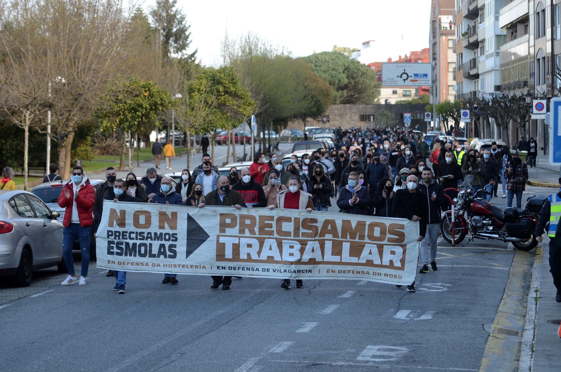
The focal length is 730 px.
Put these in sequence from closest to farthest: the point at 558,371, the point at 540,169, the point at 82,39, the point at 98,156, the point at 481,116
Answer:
the point at 558,371 → the point at 82,39 → the point at 540,169 → the point at 98,156 → the point at 481,116

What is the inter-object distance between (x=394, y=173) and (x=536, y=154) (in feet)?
42.2

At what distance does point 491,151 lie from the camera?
25172 millimetres

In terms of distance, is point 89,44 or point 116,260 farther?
point 89,44

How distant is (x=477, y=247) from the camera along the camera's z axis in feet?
48.6

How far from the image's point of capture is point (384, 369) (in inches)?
254

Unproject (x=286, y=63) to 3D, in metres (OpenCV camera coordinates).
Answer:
(0.48, -9.83, 58.34)

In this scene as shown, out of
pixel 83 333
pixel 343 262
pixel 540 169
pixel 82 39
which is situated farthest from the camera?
pixel 540 169

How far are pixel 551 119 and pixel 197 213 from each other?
16.4 feet

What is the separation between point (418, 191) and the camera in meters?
11.1

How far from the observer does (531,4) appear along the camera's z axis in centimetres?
5709

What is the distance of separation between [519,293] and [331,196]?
11.0 meters

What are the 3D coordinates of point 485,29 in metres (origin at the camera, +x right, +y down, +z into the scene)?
(21.19, -16.14, 75.06)

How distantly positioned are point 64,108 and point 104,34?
406 centimetres

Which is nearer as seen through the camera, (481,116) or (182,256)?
(182,256)

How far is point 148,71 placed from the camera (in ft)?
156

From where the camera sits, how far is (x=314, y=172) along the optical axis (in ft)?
48.4

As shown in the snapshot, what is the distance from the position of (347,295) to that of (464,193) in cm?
565

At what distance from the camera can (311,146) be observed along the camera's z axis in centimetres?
3494

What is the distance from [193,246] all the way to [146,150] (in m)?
53.7

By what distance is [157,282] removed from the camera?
37.3 ft

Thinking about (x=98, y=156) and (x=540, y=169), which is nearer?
(x=540, y=169)

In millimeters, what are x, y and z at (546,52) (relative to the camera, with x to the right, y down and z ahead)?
(19167, -9629, 52375)
